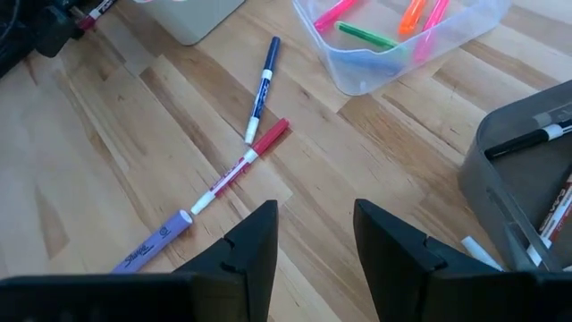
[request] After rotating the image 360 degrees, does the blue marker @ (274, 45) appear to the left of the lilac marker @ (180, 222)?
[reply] No.
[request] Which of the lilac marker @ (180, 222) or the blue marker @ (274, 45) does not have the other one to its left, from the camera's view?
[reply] The lilac marker.
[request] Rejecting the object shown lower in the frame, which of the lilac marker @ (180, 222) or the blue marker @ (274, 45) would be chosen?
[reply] The blue marker.
